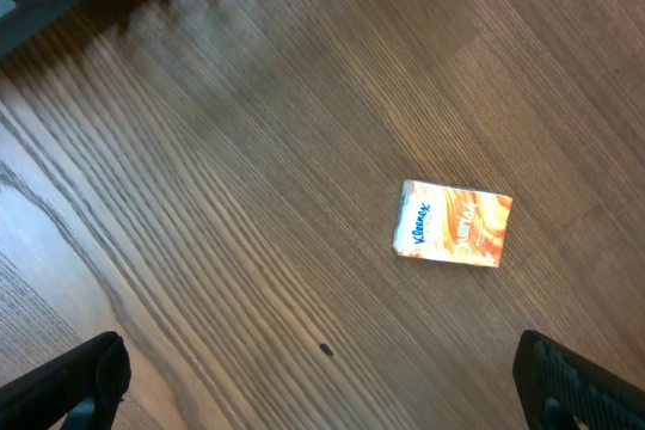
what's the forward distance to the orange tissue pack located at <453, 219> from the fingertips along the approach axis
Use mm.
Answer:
165 mm.
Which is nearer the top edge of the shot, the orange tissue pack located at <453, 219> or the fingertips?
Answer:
The orange tissue pack located at <453, 219>.
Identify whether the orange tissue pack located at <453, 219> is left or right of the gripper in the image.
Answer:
Right.
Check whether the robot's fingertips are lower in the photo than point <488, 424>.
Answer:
No.
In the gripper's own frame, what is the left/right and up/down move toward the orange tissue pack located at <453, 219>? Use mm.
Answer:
90 mm right, 46 mm down.
